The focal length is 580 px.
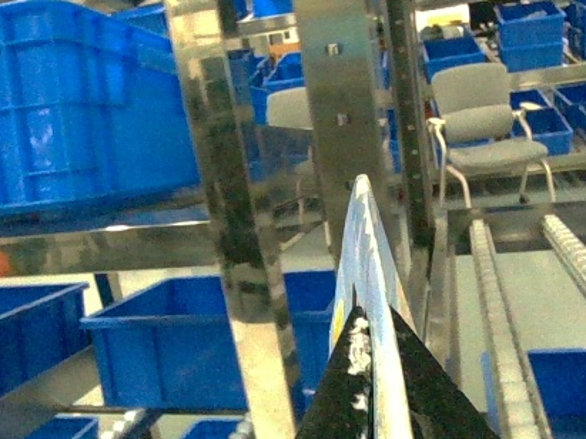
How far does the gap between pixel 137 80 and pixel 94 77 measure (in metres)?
0.06

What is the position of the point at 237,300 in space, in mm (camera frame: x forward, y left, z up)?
(431, 41, -60)

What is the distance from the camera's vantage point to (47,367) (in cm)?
126.3

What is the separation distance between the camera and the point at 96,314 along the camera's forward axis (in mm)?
1064

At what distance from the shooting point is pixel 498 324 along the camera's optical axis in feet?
2.23

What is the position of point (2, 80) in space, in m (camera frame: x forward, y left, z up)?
(0.447, 0.225, 0.108)

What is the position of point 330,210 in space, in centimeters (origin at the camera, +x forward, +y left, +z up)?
(43.5, -2.9, 0.8)

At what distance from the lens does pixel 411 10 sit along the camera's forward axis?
0.95 metres

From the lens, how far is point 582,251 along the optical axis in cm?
87.6

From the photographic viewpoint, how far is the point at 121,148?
507 mm

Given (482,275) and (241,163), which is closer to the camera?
(241,163)

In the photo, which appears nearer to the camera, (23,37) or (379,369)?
(379,369)

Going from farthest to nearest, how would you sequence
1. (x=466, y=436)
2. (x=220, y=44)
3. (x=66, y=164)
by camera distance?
(x=66, y=164), (x=220, y=44), (x=466, y=436)

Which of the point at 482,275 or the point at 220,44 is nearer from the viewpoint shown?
the point at 220,44

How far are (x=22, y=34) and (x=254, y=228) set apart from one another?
233mm

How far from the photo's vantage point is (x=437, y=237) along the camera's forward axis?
996mm

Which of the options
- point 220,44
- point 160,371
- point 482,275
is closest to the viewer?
point 220,44

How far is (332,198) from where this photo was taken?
426 millimetres

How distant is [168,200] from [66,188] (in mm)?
144

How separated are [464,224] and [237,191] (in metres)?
0.85

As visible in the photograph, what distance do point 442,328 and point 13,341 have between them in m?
0.90

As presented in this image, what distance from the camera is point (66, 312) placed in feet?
4.37

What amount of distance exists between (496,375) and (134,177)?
40.3 cm
